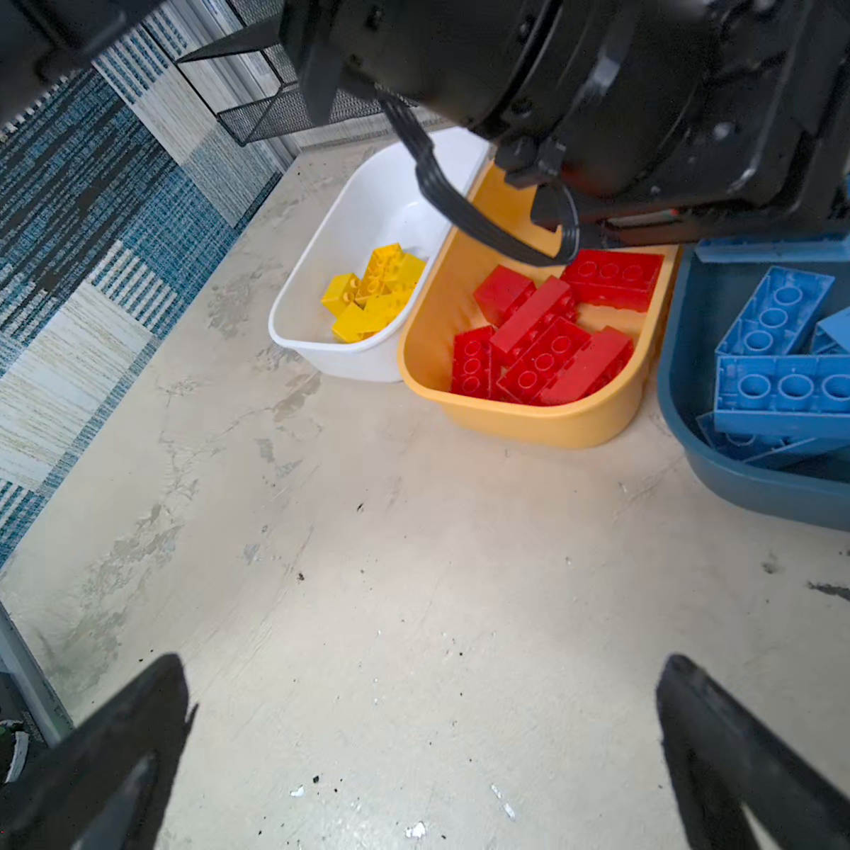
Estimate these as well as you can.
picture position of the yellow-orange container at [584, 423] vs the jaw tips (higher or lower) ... higher
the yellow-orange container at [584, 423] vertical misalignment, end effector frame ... down 3cm
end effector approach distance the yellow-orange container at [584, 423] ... 18cm
